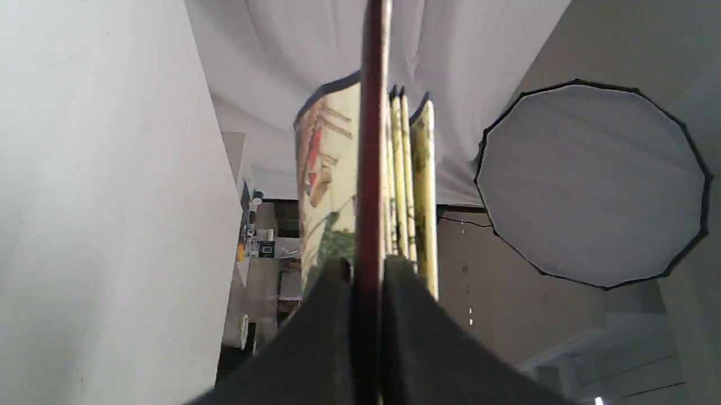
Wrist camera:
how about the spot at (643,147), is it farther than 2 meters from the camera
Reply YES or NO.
YES
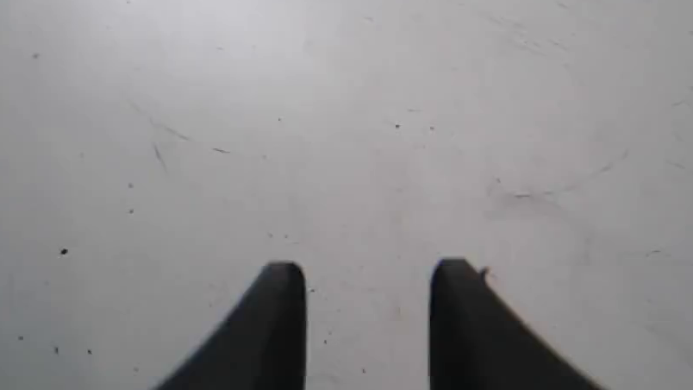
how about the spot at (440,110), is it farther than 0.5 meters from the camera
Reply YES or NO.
NO
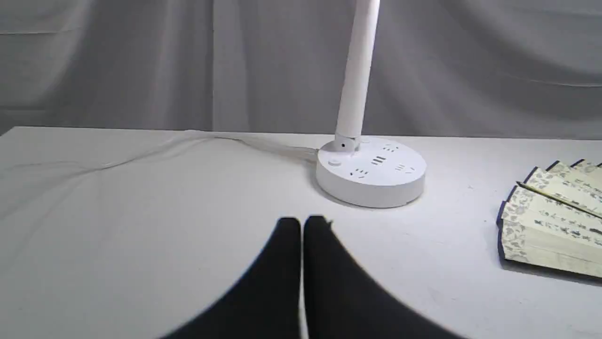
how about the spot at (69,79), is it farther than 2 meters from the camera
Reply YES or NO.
NO
